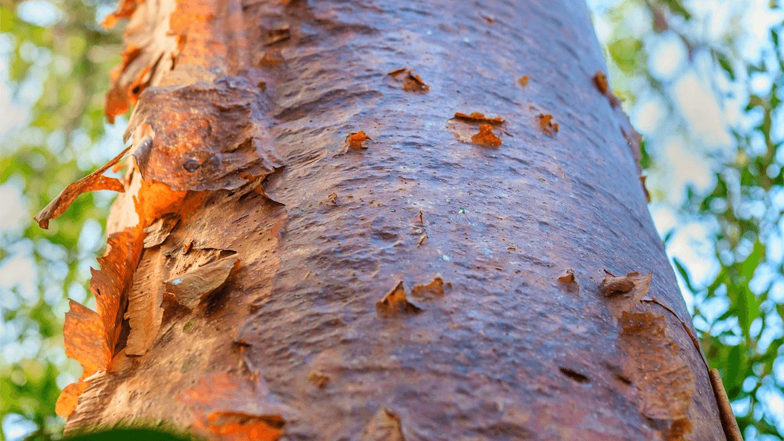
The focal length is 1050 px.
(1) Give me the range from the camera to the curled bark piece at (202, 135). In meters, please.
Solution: About 0.659 m
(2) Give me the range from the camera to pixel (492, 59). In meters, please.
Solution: About 0.729 m
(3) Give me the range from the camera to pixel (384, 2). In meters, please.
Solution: About 0.758 m
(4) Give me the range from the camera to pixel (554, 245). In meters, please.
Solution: About 0.580 m
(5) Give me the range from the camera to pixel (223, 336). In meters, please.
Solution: About 0.537 m
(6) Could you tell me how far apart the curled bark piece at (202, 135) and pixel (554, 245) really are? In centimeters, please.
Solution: About 23.3 cm
